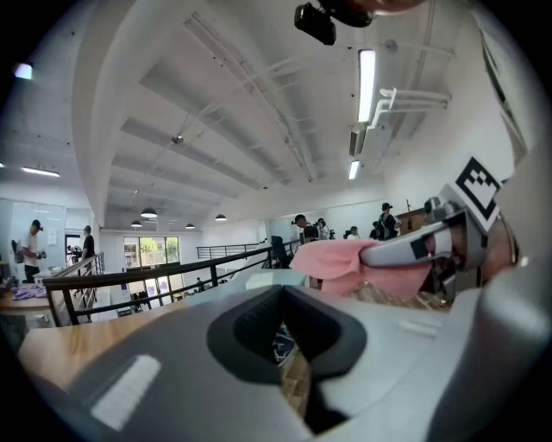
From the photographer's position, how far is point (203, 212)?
741.1 centimetres

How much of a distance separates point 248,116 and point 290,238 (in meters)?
5.189

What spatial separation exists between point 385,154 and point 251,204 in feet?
19.974

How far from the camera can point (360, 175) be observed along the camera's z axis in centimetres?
487.8

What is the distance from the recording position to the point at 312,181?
5.614 m

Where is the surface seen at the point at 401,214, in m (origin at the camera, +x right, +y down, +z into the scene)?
(4.157, -0.171, 3.493)

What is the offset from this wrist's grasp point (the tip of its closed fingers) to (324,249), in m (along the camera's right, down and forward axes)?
(0.055, -0.012, 0.065)

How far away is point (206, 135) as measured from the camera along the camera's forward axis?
9.103 ft

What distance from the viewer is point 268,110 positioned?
6.639ft

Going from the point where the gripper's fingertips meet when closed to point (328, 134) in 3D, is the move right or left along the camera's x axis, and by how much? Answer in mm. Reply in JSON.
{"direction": "right", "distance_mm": 1242}

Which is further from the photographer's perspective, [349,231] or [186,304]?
[349,231]

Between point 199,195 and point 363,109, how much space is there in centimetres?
708.4

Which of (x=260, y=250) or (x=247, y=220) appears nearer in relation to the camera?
(x=260, y=250)

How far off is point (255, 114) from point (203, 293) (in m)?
3.231

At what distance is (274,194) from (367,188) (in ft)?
13.708

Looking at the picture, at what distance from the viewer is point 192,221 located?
7.171 meters

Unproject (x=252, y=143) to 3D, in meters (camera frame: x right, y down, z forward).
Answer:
(-0.766, -2.133, 3.329)

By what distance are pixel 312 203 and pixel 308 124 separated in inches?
134.77

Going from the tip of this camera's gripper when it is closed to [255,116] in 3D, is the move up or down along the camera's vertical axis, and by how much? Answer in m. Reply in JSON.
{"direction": "up", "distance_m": 2.301}

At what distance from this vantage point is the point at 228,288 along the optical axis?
3.844 feet

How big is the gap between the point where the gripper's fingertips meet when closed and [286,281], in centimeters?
129.2

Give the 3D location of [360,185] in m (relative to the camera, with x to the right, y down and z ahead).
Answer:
(3.373, -1.442, 4.880)

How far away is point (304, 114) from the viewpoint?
229.3 centimetres

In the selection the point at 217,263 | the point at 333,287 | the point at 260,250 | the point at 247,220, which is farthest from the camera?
the point at 247,220

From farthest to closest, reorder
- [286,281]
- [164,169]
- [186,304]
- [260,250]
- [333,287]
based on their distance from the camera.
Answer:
[164,169] → [260,250] → [286,281] → [186,304] → [333,287]

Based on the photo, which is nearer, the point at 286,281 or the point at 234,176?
the point at 286,281

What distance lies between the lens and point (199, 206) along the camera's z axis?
6.902m
